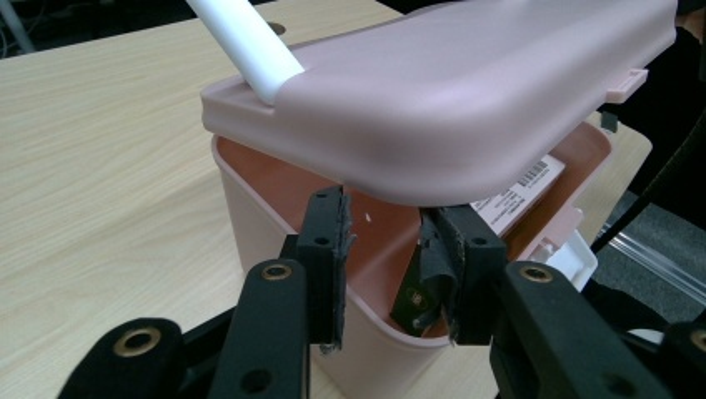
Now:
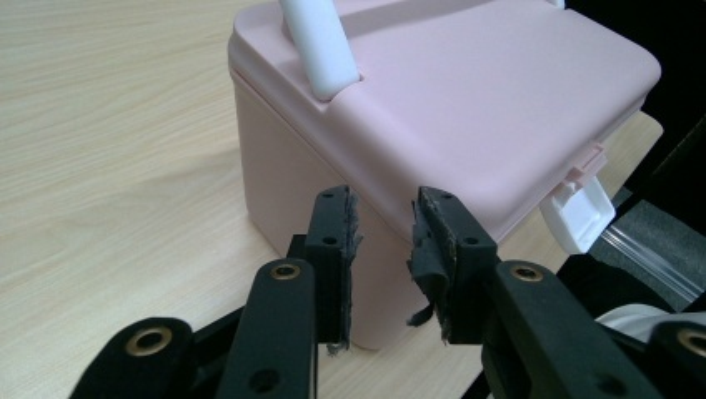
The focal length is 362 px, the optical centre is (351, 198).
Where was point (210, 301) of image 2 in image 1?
hidden
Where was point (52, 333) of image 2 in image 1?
out of view
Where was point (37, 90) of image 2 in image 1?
[36, 158]
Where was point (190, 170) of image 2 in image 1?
[186, 229]
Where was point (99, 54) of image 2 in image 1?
[94, 114]
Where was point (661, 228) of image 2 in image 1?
[666, 228]
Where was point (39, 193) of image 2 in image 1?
[40, 265]
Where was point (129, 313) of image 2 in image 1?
hidden
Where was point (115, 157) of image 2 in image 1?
[113, 221]
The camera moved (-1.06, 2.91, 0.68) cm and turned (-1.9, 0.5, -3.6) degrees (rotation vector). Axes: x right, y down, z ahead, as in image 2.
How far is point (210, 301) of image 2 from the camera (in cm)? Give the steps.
In image 1: hidden, so can't triangulate
Depth by eye: about 22.6 cm
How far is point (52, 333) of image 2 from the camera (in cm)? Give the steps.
In image 1: out of view, so can't triangulate
Depth by eye: about 20.0 cm
